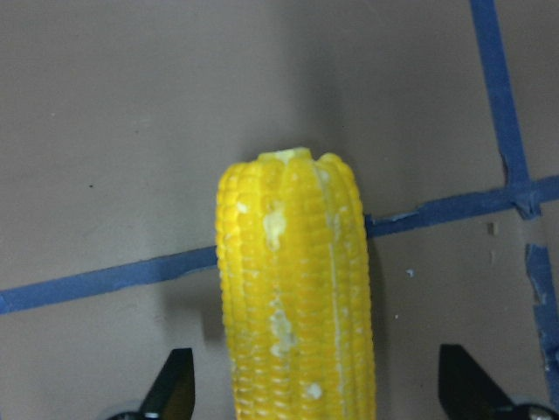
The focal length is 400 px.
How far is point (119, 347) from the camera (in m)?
0.17
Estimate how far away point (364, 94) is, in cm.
16.6
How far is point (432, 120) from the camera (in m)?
0.17
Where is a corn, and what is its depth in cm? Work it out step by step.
Pixel: (293, 260)
Opposite edges: (222, 289), (368, 281)
Size in pixels = √((368 − 222)² + (289 − 281)²) = 146 px
Real size ≈ 4.8 cm
Distance from the camera = focal length × real size ÷ size in pixels = 400 × 4.8 ÷ 146 = 13.2 cm
